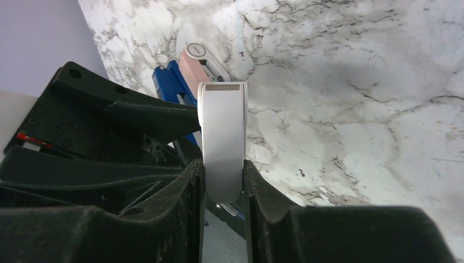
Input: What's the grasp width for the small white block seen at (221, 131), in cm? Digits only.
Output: 2.3
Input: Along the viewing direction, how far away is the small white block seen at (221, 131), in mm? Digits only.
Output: 128
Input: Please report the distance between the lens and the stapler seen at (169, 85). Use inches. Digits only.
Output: 12.8
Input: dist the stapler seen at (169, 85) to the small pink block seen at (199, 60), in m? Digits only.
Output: 0.081
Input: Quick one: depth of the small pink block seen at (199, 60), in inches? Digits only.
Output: 10.4
